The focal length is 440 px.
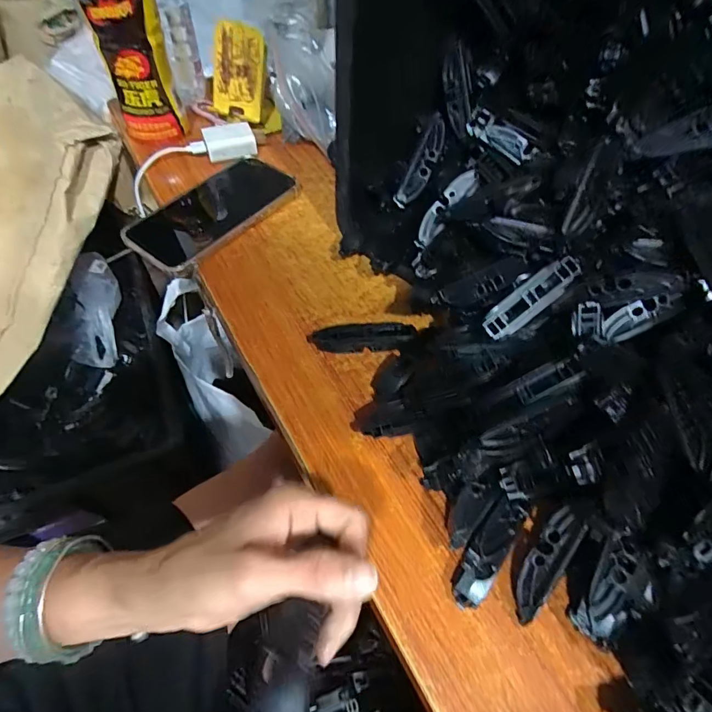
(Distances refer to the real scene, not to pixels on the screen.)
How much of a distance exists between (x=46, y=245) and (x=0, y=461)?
1.084 feet

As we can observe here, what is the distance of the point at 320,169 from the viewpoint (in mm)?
498

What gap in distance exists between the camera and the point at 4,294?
2.099 ft

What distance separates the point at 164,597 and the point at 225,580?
37mm

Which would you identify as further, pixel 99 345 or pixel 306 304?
pixel 99 345

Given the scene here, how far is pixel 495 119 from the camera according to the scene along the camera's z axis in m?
0.338

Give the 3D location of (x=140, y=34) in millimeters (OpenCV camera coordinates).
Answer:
(-203, -304, 415)

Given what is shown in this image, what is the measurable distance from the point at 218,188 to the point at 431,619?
61.3cm

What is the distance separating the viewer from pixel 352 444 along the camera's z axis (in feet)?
1.020

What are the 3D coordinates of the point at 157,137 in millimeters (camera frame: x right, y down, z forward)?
(-224, -246, 497)

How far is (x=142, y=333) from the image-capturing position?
0.765 metres

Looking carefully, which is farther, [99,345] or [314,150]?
[99,345]

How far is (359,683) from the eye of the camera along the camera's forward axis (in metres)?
0.580

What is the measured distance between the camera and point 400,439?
1.028 feet

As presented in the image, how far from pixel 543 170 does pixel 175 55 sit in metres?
0.446

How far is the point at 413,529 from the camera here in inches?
11.04

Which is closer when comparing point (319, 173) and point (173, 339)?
point (319, 173)

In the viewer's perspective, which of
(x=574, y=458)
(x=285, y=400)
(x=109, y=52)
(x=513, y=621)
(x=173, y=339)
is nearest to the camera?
(x=574, y=458)

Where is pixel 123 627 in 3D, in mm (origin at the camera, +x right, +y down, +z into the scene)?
(-119, 139, 225)

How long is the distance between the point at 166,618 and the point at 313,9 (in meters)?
0.636

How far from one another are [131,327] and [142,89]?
0.418 m

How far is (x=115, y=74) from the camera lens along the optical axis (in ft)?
1.440

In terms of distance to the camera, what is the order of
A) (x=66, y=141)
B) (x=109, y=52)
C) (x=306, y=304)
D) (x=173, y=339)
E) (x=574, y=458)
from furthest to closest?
(x=173, y=339) → (x=66, y=141) → (x=109, y=52) → (x=306, y=304) → (x=574, y=458)
